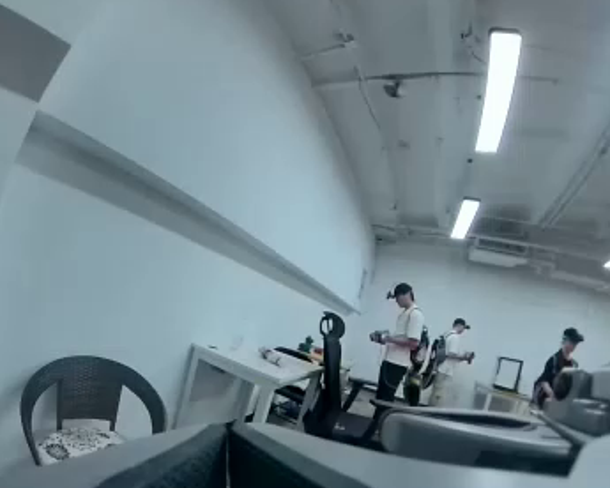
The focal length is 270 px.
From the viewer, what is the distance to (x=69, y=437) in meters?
0.544

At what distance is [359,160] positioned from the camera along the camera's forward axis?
3547mm

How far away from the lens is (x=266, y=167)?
175.2cm

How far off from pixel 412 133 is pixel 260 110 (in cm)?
211.6

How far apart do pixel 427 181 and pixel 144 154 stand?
381.1 centimetres

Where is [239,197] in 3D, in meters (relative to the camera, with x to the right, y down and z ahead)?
(-0.362, -0.275, 1.503)

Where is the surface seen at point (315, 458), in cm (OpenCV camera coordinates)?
(0.8, 6.9, 7.2)

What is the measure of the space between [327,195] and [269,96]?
128.6cm

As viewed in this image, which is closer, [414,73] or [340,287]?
[414,73]

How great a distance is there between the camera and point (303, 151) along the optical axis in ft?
7.445

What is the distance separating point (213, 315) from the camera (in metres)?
1.570

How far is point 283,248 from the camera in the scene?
80.32 inches

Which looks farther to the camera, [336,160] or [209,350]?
[336,160]

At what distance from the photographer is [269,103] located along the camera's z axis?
1.755m

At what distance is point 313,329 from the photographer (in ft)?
10.995

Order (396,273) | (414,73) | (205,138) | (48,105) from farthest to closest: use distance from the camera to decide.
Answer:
(396,273) → (414,73) → (205,138) → (48,105)

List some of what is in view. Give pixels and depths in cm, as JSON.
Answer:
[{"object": "chair", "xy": [92, 411], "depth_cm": 71.2}]

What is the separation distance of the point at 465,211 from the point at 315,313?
7.691 ft
